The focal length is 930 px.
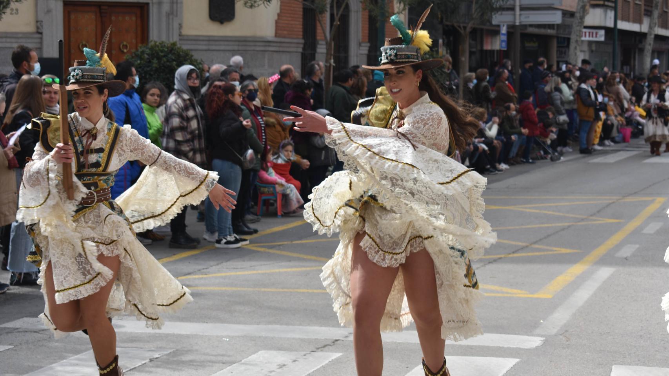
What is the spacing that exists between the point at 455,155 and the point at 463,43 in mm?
18401

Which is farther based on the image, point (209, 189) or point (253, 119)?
point (253, 119)

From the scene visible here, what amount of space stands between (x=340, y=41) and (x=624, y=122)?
796 cm

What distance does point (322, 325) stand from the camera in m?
6.94

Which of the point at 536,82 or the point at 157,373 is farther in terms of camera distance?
the point at 536,82

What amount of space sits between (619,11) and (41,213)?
47054mm

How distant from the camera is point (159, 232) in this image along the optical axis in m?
11.0

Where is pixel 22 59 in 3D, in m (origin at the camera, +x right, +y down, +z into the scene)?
(-3.23, -1.33, 9.66)

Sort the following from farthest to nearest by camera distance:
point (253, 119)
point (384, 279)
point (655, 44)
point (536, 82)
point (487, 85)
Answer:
point (655, 44) → point (536, 82) → point (487, 85) → point (253, 119) → point (384, 279)

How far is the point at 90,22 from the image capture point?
1894 cm

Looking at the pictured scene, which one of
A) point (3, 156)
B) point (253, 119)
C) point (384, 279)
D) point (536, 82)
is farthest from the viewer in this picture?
point (536, 82)

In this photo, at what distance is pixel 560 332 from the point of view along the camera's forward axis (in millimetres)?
6680

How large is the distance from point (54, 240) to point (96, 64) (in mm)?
1031

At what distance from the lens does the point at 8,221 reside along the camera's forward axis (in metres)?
8.30

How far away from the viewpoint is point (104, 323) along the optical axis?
502 centimetres

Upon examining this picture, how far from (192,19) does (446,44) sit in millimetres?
12959

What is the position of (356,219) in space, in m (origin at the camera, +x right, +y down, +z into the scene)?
(0.11, 0.17, 4.87)

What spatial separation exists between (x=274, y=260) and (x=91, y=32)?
11.0 meters

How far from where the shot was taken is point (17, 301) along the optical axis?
25.9 ft

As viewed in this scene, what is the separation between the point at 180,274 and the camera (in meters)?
8.92

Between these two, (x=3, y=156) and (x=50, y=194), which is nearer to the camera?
(x=50, y=194)

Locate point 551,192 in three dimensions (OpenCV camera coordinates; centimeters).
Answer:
(348, 8, 1500)

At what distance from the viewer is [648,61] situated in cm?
4331
